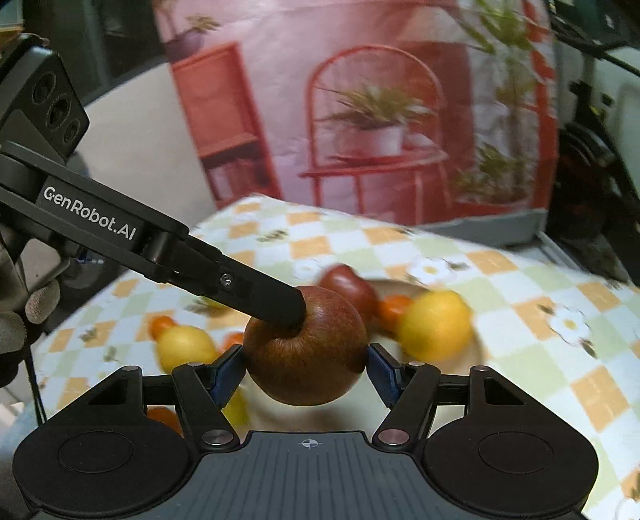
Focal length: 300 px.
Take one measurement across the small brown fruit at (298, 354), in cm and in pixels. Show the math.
True size ≈ 5.5 cm
Opposite edges: (256, 383), (359, 315)
Size in pixels = √((359 - 256)² + (383 - 315)²) = 123 px
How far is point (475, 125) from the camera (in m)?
0.728
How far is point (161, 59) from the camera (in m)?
0.834
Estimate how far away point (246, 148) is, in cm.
77.0
